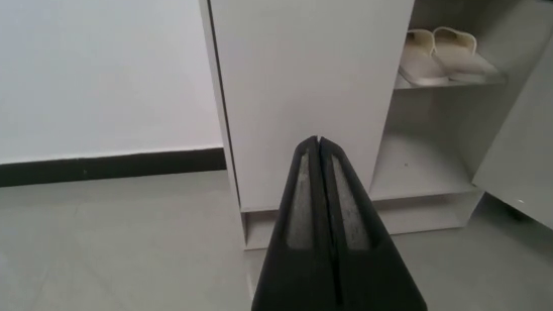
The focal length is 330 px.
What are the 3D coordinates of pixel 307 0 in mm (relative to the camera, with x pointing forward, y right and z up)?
(349, 33, 164)

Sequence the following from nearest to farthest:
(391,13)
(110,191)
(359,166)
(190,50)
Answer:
(391,13) < (359,166) < (190,50) < (110,191)

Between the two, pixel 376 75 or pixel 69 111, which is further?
pixel 69 111

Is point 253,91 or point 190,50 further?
point 190,50

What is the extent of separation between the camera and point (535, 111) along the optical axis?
47.9cm

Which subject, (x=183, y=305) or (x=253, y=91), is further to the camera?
(x=183, y=305)

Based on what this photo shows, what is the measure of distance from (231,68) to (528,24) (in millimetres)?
457

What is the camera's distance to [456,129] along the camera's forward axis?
687 mm

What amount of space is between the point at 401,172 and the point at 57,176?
792 millimetres

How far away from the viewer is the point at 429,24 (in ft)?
2.163

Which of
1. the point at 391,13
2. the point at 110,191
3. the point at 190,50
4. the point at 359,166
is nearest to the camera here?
the point at 391,13

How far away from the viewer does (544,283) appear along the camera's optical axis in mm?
609

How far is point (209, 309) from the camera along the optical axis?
0.592 m

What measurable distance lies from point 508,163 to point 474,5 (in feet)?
0.993

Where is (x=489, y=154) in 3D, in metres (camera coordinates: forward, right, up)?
(0.565, 0.381, 0.001)

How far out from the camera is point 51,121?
72.2cm

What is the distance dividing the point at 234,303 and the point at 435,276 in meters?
0.394

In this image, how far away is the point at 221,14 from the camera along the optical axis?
1.135 ft

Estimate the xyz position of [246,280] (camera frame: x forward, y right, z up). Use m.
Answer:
(0.631, -0.057, -0.241)

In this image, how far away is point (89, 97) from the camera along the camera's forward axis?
693mm

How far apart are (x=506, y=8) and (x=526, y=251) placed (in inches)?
19.24

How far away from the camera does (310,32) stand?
0.372 metres

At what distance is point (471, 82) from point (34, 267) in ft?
2.888
